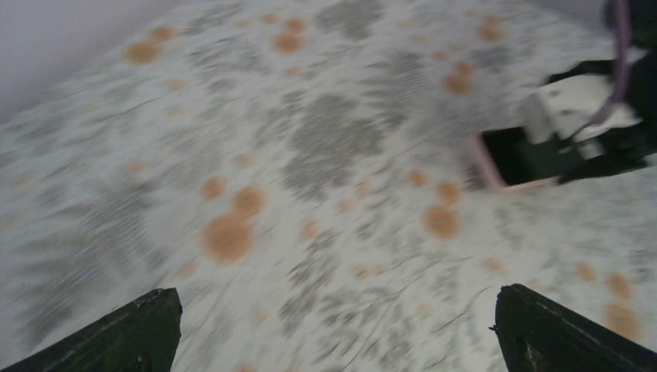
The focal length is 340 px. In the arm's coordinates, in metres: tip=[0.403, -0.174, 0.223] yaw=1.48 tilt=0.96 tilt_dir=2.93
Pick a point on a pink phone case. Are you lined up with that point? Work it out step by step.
Pink phone case: at (493, 180)
Spot straight below the gripper: (298, 350)
Gap right in the picture ≈ 0.207 m
Gap up in the picture ≈ 0.167 m
Picture right, in the arm's axes = (cos(yaw), sin(yaw)) = (cos(1.48), sin(1.48)) = (0.091, 0.996)
Picture up, in the arm's axes = (-sin(yaw), cos(yaw)) = (-0.996, 0.091)
Move = gap right × picture right + gap up × picture up = 0.207 × (0.091, 0.996) + 0.167 × (-0.996, 0.091) = (-0.147, 0.221) m
Goal = tip + move = (0.403, -0.174) + (-0.147, 0.221) = (0.256, 0.047) m
Distance to move = √((-0.147)² + 0.221²) = 0.265 m
Lined up (within 0.02 m)? 0.265 ≥ 0.02, so no
